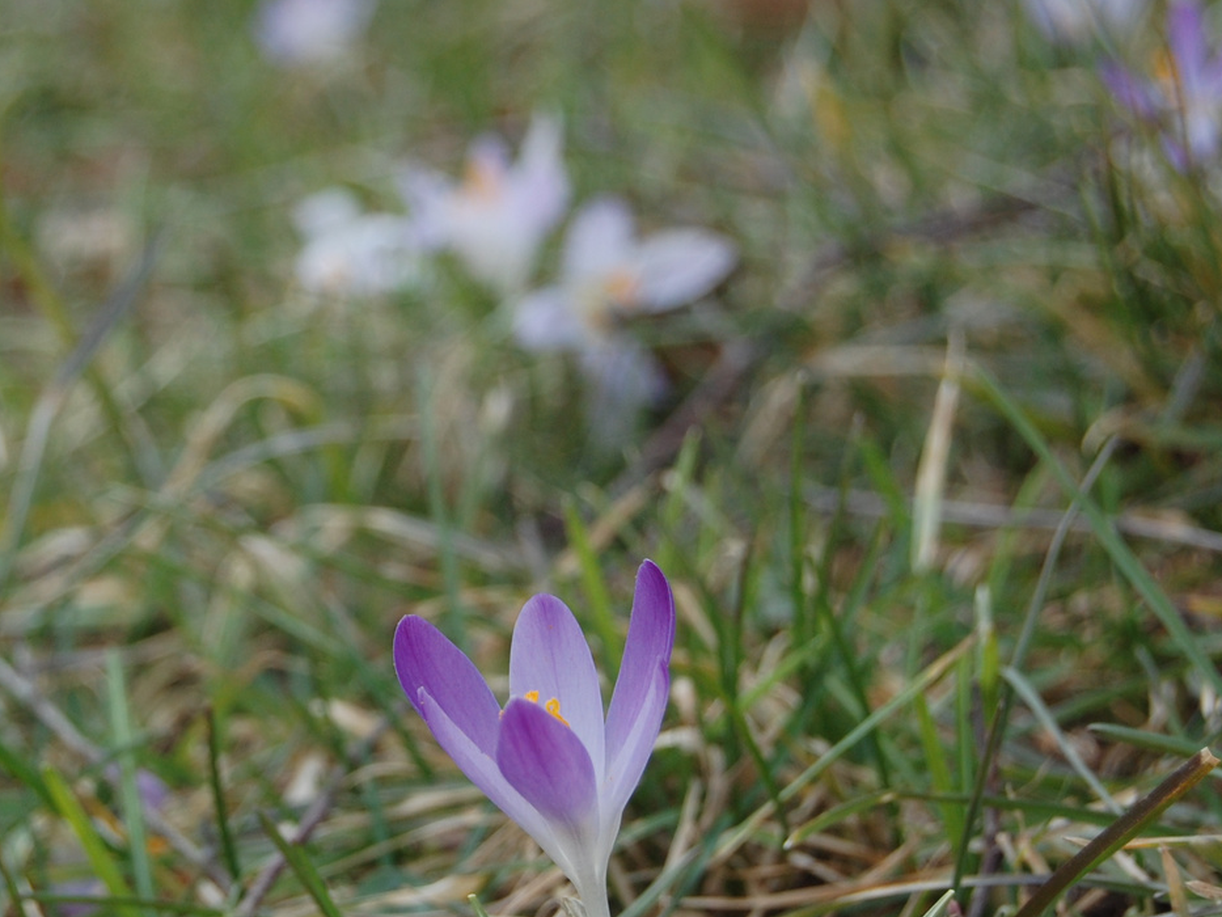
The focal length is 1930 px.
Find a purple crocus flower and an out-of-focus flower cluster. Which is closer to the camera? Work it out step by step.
Purple crocus flower: pixel (559, 753), depth ~ 24.8 cm
Out-of-focus flower cluster: pixel (512, 256), depth ~ 50.5 cm
Compare the depths: 24.8 < 50.5
Closer: purple crocus flower
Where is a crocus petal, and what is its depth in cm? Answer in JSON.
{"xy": [638, 689], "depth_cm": 25.6}
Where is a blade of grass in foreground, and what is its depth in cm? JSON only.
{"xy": [1102, 849], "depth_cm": 27.0}
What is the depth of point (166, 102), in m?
0.73
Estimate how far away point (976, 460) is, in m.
0.46
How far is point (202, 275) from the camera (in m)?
0.63
